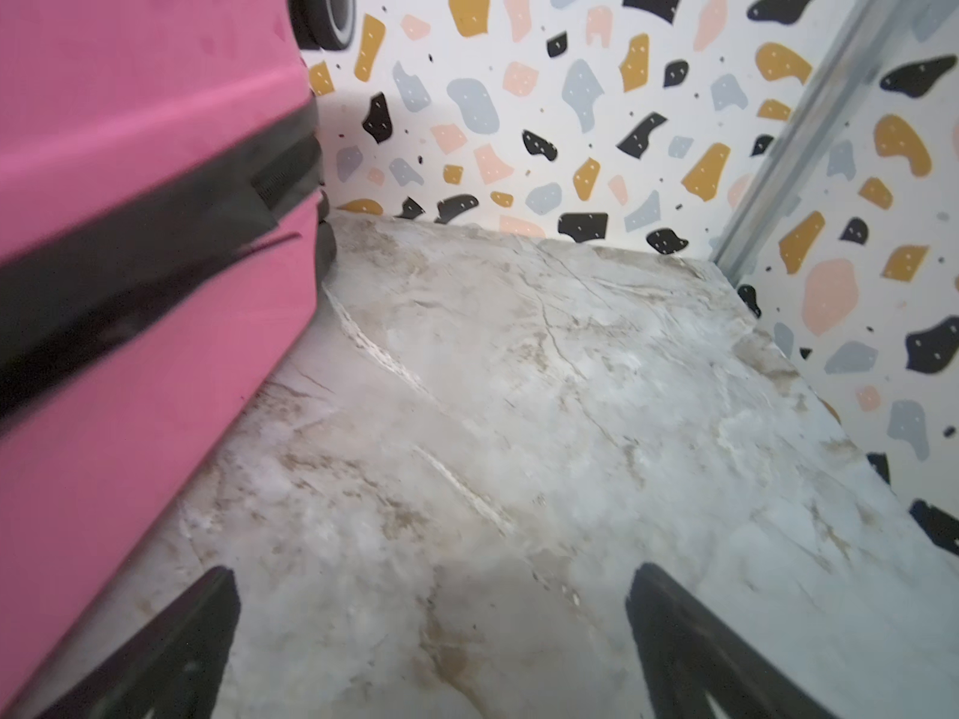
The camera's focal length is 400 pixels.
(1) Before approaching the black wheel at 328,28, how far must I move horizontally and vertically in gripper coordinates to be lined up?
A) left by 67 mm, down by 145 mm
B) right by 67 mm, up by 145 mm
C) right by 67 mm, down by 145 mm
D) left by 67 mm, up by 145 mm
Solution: D) left by 67 mm, up by 145 mm
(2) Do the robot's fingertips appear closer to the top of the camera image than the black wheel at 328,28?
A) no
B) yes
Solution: A) no
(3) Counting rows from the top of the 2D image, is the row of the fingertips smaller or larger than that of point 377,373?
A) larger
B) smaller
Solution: A) larger
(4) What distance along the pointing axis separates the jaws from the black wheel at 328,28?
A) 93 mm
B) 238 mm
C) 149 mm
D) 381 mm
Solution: B) 238 mm
